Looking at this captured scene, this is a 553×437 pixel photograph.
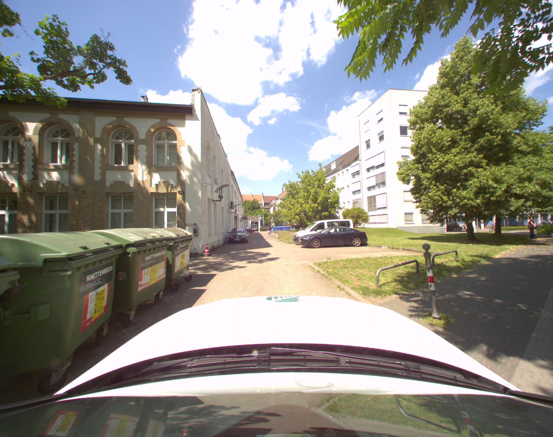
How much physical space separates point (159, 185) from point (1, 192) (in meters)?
6.94

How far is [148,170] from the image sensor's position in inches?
420

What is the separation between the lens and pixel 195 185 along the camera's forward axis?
10845 mm

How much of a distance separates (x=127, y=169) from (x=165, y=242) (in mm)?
9010

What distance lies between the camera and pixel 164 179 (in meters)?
10.8

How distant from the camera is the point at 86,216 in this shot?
10127 millimetres

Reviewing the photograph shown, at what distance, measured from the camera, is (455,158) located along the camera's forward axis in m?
12.3

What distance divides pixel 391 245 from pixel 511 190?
6862 millimetres

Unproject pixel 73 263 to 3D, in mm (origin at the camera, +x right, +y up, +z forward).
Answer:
(-1951, -428, 1953)

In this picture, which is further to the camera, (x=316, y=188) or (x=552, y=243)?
(x=316, y=188)

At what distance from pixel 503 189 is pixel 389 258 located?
8.33m

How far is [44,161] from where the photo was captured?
403 inches

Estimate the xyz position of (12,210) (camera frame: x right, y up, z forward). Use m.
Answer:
(-13.10, 0.35, 10.12)

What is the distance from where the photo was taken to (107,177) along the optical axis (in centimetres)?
1046

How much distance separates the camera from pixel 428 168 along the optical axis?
46.6ft

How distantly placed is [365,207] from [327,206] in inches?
556

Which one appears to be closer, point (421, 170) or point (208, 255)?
point (208, 255)

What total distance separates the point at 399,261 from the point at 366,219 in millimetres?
24153

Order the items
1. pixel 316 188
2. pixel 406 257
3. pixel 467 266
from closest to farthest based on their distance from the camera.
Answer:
pixel 467 266
pixel 406 257
pixel 316 188

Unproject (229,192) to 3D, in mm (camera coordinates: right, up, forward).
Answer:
(-5907, 2853, 23937)

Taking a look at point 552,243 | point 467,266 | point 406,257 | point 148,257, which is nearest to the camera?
point 148,257

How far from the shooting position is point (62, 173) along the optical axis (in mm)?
10200

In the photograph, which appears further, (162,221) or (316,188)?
(316,188)
